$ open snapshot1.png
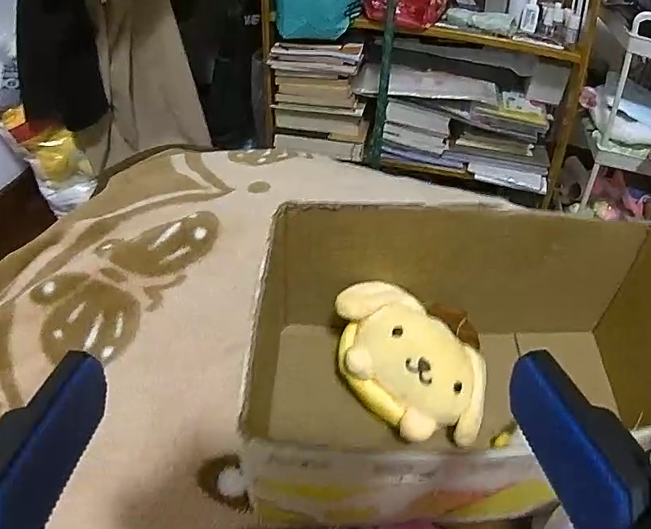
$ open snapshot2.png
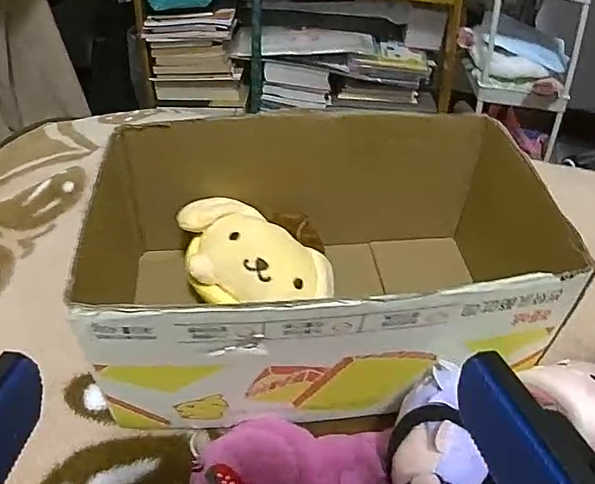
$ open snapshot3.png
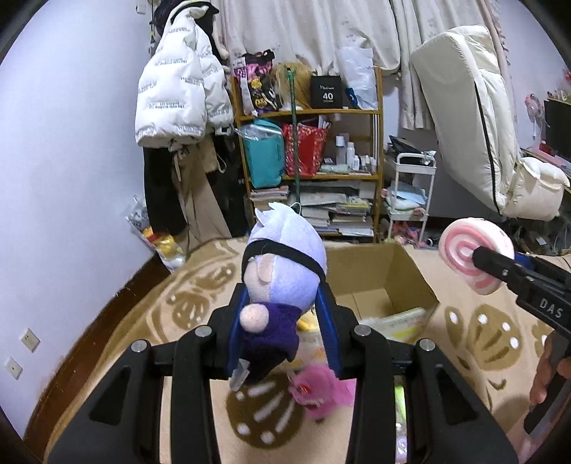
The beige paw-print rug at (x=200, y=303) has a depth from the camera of 41.6 centimeters.
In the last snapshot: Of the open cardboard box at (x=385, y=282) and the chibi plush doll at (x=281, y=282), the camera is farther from the open cardboard box.
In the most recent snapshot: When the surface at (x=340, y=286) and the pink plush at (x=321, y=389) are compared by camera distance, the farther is the surface at (x=340, y=286).
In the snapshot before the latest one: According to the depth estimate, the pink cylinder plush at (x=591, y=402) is 21.9 centimeters from the camera.
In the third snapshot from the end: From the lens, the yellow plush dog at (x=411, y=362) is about 27.1 centimeters away.
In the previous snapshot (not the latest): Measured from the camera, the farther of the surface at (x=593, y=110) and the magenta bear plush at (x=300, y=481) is the surface at (x=593, y=110).
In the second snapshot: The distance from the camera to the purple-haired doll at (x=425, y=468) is 19.2 centimeters.
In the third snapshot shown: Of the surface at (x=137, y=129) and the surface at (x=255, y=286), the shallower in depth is the surface at (x=255, y=286).
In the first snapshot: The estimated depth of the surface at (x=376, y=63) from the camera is 100.3 centimeters.
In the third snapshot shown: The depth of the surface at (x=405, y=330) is 24.2 centimeters.
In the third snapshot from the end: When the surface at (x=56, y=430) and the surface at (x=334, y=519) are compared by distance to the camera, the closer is the surface at (x=56, y=430).
